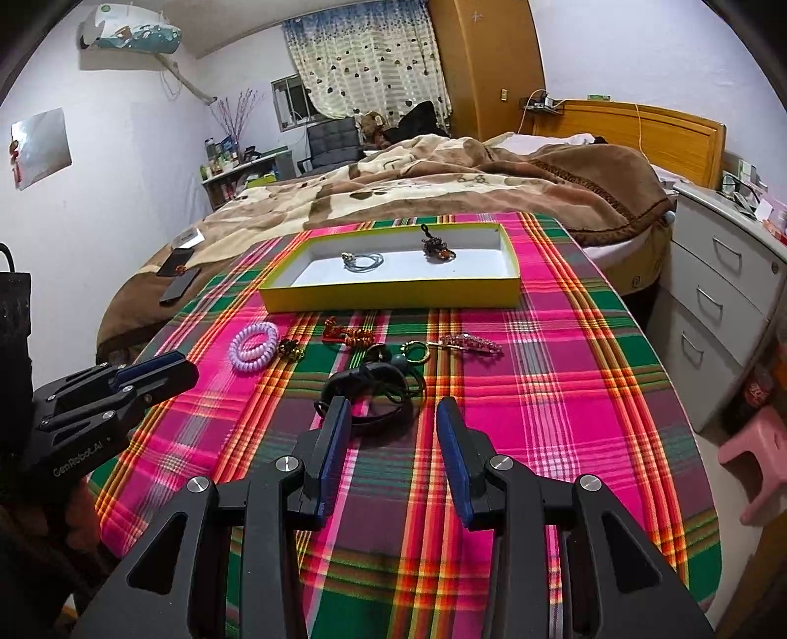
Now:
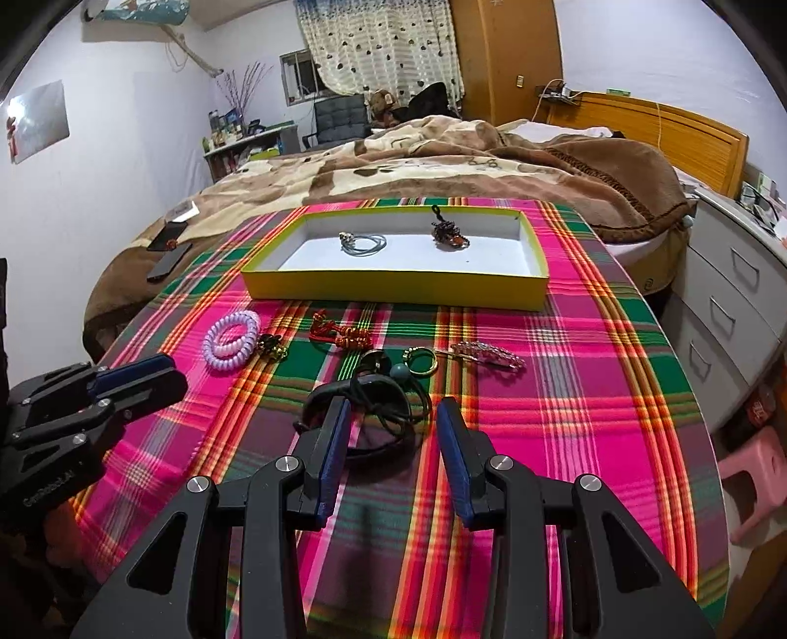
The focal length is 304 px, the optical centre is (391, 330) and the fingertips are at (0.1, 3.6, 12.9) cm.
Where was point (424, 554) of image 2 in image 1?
[425, 499]
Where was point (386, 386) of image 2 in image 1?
[389, 370]
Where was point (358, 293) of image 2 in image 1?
[361, 302]
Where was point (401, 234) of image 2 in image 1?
[396, 251]
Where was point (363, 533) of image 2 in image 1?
[374, 485]
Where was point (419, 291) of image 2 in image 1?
[413, 297]
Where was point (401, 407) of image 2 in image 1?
[401, 385]
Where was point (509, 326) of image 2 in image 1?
[489, 320]
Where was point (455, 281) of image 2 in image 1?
[442, 287]
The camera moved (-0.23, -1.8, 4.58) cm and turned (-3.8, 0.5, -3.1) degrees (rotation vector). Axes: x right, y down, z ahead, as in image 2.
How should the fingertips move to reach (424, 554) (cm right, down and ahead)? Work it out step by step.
In image 1: (425, 499)
Lens distortion: too large to triangulate
Depth ~ 11.2 cm
Right of the camera ~ 1.5 cm
Down from the camera ~ 10.5 cm
Offset = (right, down, depth) - fingertips = (1.5, 10.5, 11.2) - (0.1, 3.6, 12.9) = (1.4, 6.9, -1.7) cm
Between the fingers? no
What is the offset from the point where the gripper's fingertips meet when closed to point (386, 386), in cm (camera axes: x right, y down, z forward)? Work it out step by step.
In image 1: (389, 370)
Lens distortion: small
Corrected for the turn = (389, 370) rotated by (3.8, -0.5, 3.1) degrees = (385, 349)
Parallax in y = 349 - 386 = -37 px
Pixels from centre = 349 - 330 = 19 px
Depth = (focal length * move down - pixels from centre * move ahead) / parallax = (304 * (-1.8) - 19 * 4.58) / (-37) = (-547.2 - 87.02) / (-37) = -634.22 / (-37) = 17.1 cm
Right of the camera = (x - centre x) * depth / focal length = (386 - 391) * 17.1 / 304 = -0.3 cm
Down from the camera = (y - centre y) * depth / focal length = (386 - 330) * 17.1 / 304 = 3.2 cm
Offset = (right, down, depth) - fingertips = (-0.3, 3.2, 17.1) - (0.1, 3.6, 12.9) = (-0.4, -0.4, 4.2) cm
Between the fingers? no
